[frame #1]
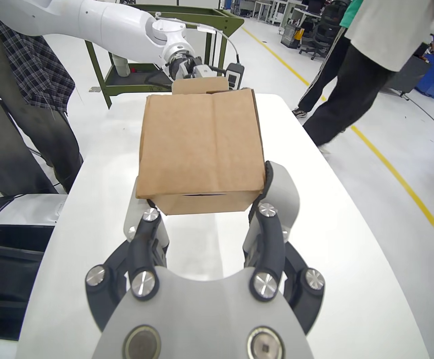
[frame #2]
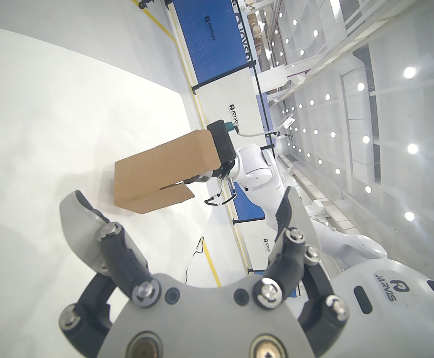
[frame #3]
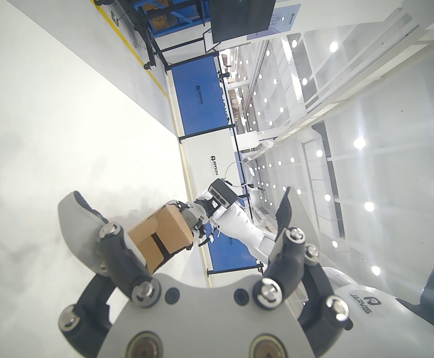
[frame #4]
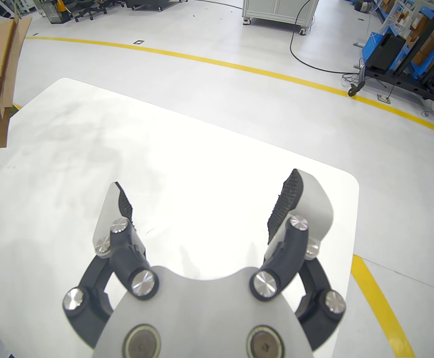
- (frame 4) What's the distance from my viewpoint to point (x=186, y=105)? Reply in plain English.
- The camera sees point (x=186, y=105) at a depth of 144.0 cm.
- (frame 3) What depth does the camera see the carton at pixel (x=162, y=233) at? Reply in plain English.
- The distance from the camera to the carton at pixel (x=162, y=233) is 27.0 cm.
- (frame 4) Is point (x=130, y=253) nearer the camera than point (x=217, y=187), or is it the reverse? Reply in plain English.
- Between point (x=130, y=253) and point (x=217, y=187), the one closer to the camera is point (x=130, y=253).
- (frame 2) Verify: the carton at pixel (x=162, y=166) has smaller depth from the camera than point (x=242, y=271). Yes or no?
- Yes.
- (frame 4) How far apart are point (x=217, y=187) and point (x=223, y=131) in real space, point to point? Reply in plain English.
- Between point (x=217, y=187) and point (x=223, y=131), the distance is 15.7 cm.
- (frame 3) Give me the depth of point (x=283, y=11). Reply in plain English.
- By my estimate, point (x=283, y=11) is 229.5 cm from the camera.
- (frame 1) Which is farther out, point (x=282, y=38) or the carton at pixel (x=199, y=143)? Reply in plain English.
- For point (x=282, y=38) versus the carton at pixel (x=199, y=143), the deeper object is point (x=282, y=38).
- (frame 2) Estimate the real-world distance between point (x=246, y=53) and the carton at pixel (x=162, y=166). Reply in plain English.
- The direct distance between point (x=246, y=53) and the carton at pixel (x=162, y=166) works out to 303.0 cm.
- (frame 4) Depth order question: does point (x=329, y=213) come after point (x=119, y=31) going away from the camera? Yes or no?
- No.
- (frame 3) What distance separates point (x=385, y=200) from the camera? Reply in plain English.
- Point (x=385, y=200) lies at roughly 337.5 cm from the camera.
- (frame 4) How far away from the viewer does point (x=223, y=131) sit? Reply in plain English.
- From where the picture was taken, point (x=223, y=131) is about 41.5 cm away.
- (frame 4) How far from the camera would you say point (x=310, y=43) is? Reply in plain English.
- The range from the camera to point (x=310, y=43) is 207.8 cm.
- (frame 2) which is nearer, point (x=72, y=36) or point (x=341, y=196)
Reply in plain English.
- Of point (x=72, y=36) and point (x=341, y=196), the lower depth value goes to point (x=72, y=36).
